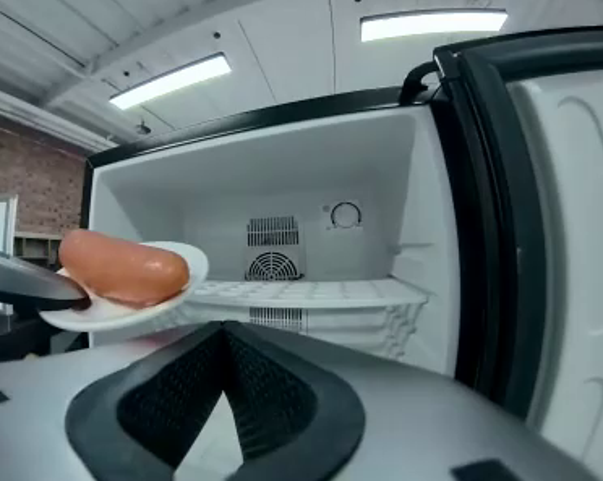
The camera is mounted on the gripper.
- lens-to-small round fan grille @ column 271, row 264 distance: 40.2 centimetres
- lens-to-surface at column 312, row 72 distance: 223.7 centimetres
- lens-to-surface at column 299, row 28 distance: 161.5 centimetres
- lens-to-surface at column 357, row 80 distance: 248.9 centimetres
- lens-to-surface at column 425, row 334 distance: 23.5 centimetres
